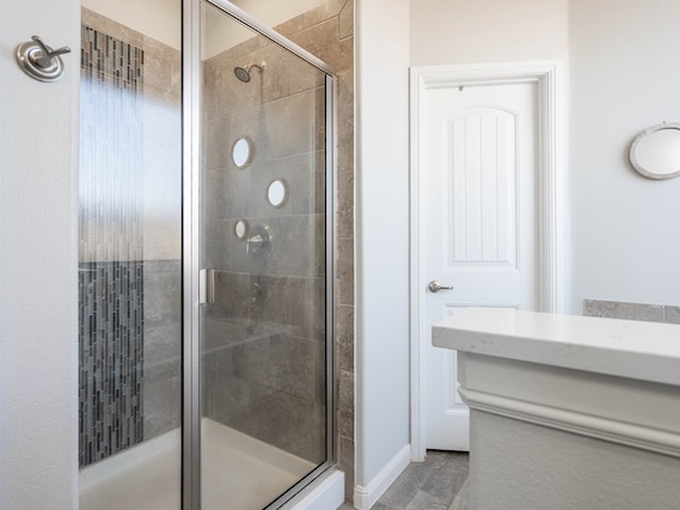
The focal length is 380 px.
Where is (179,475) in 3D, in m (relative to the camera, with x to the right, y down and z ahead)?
(-0.52, 0.72, 1.24)

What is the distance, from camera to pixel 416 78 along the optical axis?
209 centimetres

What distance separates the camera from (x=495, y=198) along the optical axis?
2103mm

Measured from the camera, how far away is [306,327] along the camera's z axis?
1766mm

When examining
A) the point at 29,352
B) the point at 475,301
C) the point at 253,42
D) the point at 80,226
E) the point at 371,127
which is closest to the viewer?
the point at 29,352

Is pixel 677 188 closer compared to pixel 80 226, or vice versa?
pixel 80 226

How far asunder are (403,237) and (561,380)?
159 centimetres

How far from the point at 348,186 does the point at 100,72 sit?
1006 mm

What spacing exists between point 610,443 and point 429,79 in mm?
2045

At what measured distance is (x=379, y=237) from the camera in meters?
1.83

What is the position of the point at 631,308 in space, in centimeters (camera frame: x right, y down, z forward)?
(148, 27, 187)

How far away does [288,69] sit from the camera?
165 cm

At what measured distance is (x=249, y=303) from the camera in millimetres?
1553

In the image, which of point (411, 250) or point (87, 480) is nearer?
point (87, 480)

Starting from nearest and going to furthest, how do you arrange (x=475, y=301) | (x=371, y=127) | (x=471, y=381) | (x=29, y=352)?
(x=471, y=381) < (x=29, y=352) < (x=371, y=127) < (x=475, y=301)

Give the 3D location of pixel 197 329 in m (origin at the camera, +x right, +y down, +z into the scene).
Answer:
(-0.48, 0.25, 1.27)

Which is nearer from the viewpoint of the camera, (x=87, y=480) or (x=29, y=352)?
(x=29, y=352)

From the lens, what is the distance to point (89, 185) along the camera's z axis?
1.08 m

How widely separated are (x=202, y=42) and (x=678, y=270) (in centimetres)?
231

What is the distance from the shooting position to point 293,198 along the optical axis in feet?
5.59

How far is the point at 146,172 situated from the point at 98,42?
0.38 meters

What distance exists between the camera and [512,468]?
543mm

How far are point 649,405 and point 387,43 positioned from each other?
1.94 meters
